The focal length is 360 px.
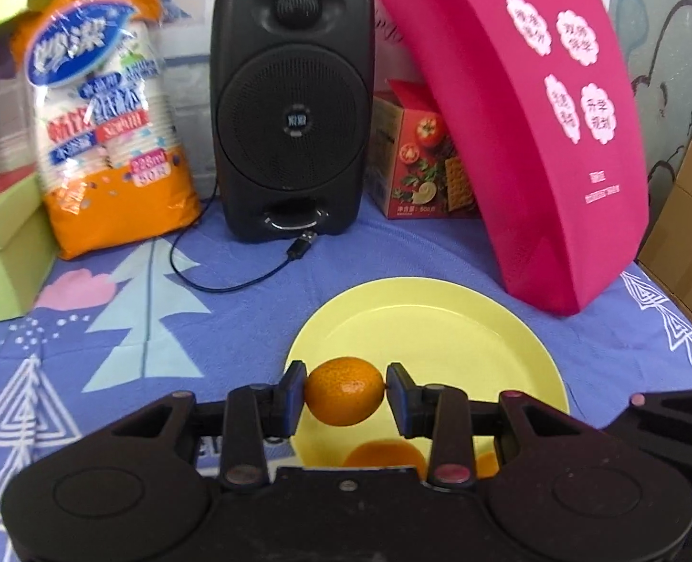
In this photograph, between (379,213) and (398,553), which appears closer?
(398,553)

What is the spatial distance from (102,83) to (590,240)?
44.6cm

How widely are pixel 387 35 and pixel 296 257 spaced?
273 millimetres

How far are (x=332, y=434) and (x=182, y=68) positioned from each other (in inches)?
13.84

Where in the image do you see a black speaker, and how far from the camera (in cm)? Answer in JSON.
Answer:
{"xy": [293, 98], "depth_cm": 23.4}

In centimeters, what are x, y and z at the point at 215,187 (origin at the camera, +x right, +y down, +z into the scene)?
(-13.2, -9.5, 33.6)

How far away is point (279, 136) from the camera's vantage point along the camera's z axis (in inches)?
9.79

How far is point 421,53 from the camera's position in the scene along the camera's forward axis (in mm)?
270

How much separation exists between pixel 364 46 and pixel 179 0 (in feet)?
0.65

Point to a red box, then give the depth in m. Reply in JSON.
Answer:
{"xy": [422, 161], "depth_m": 0.316}

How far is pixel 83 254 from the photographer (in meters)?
0.26

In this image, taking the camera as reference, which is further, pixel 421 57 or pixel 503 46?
pixel 421 57

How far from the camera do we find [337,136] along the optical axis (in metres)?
0.26

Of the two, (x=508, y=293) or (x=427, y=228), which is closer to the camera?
(x=508, y=293)

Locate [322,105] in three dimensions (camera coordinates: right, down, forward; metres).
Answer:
(-0.018, -0.131, 0.244)

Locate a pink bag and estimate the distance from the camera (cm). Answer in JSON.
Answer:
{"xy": [539, 127], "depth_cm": 22.7}

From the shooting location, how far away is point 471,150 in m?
0.27

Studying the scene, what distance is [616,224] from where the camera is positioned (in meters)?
0.32

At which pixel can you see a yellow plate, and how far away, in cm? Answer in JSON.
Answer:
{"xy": [453, 323], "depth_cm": 25.8}

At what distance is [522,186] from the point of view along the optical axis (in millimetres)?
245

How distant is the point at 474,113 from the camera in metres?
0.25
